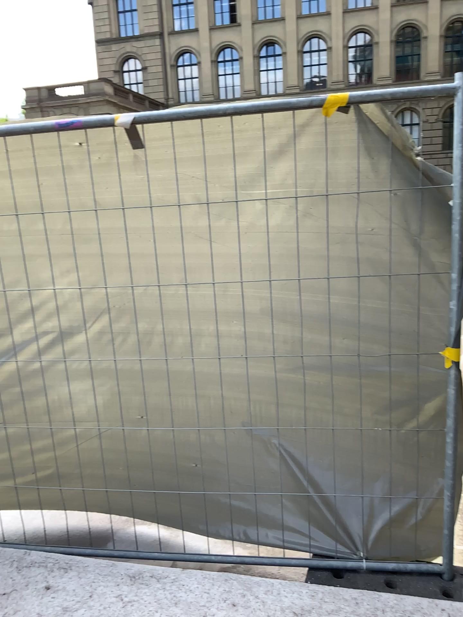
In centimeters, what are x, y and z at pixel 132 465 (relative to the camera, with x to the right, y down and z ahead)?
(-51, 81, 262)

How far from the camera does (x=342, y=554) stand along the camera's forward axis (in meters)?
2.15

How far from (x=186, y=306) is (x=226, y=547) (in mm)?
1077

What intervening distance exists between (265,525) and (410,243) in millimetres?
1411

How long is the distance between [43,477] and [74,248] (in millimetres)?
1266

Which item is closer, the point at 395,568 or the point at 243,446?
the point at 395,568

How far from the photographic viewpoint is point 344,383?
85.4 inches

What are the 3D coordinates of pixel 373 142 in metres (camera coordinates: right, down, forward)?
(0.48, -0.56, 1.76)

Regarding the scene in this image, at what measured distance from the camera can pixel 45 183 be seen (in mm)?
2102

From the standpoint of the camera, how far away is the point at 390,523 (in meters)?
2.14

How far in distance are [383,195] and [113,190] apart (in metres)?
1.05

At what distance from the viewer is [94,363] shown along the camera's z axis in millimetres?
2512

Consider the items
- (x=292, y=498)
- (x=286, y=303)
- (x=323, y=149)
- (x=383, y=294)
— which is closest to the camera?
(x=323, y=149)

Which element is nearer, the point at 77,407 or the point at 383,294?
the point at 383,294

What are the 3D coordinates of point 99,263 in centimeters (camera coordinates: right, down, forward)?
(-59, -20, 228)

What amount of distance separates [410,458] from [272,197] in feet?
3.97

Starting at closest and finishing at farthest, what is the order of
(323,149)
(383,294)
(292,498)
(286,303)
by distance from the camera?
(323,149), (383,294), (286,303), (292,498)

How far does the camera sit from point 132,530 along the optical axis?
2449 mm

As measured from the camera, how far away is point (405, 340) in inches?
77.3

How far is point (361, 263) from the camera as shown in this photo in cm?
195

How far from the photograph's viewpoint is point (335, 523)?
2207mm

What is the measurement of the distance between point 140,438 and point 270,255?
3.90ft

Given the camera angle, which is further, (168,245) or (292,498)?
(292,498)
